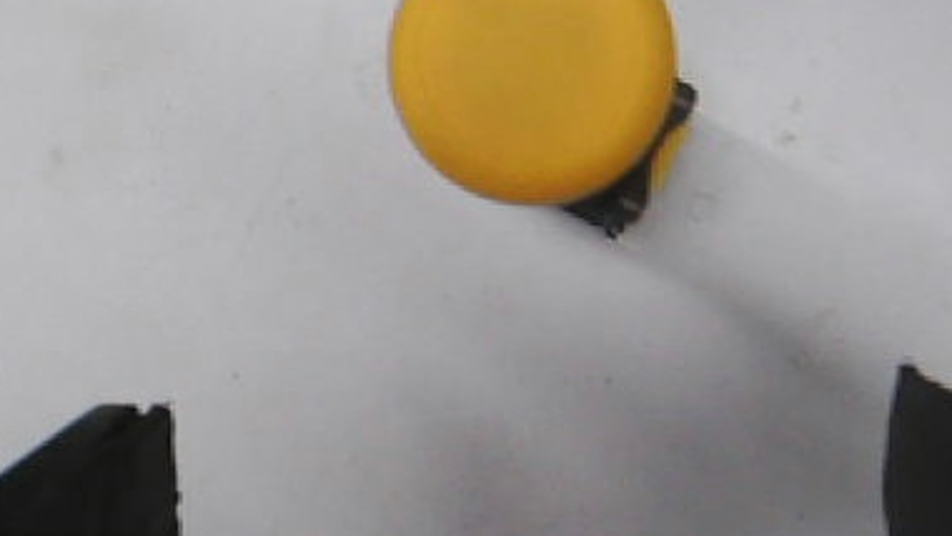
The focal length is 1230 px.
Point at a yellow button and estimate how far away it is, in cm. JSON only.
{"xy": [532, 38], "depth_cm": 16.1}
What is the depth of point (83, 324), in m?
0.241
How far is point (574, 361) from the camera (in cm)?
23.0
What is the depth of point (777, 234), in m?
0.228
